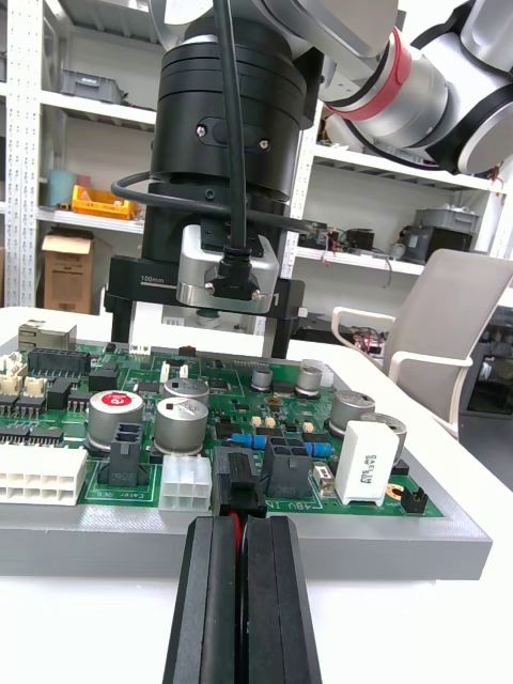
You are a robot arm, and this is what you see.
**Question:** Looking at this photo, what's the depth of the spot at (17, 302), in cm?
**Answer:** Around 225.4 centimeters.

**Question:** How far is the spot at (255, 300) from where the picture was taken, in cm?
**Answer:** 16.4 centimeters, roughly.

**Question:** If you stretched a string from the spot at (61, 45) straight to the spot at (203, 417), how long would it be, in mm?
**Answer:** That's roughly 2778 millimeters.

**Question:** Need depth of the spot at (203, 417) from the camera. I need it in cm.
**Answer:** Close to 14.9 centimeters.

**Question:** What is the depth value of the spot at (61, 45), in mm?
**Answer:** Somewhere near 2195 millimeters.

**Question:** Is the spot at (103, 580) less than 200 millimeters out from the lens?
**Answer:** Yes

